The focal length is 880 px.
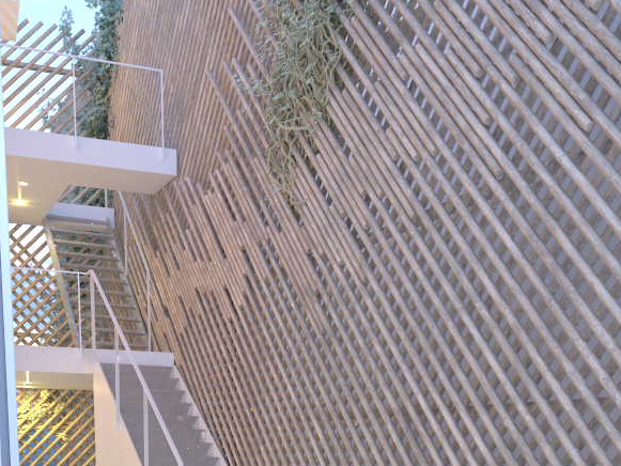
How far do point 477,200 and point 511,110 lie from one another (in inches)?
11.9

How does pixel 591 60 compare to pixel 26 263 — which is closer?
pixel 591 60

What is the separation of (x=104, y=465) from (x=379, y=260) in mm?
2792

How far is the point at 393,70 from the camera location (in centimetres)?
407

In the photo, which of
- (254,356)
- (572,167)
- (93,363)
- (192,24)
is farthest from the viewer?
(192,24)

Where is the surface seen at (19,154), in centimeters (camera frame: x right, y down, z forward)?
(-185, -44, 627)

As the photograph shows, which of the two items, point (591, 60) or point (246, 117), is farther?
point (246, 117)

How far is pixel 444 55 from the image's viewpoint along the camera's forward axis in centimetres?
375

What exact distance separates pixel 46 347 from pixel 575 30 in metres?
4.11

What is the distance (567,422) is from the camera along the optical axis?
2.85 meters

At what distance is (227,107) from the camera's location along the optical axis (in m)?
5.73

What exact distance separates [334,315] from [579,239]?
1525 mm

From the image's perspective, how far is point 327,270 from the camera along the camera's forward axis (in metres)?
4.39

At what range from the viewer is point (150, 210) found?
706cm

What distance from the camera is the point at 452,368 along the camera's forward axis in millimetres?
3366

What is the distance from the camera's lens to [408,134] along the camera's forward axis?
12.7 ft

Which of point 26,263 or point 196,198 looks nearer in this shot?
point 196,198

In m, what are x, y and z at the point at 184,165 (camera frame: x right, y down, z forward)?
(-0.84, -0.40, 6.55)

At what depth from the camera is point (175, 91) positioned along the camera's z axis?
681cm

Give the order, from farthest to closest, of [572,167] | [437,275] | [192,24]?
[192,24], [437,275], [572,167]

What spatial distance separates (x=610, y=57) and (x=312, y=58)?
75.3 inches

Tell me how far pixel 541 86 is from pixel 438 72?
62 cm

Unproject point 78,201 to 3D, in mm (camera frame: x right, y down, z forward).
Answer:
(-2086, -235, 8703)
